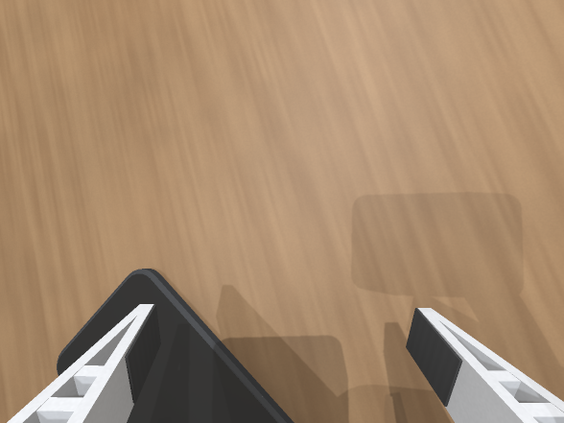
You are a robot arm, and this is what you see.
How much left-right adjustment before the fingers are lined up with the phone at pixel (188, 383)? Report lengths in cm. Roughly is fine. Around 4 cm to the left.
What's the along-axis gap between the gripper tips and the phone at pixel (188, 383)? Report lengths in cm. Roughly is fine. Estimated 2 cm.
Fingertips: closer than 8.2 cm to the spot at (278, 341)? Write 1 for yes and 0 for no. 1
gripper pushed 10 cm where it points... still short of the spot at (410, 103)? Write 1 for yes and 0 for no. 0
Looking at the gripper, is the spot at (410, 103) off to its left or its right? right
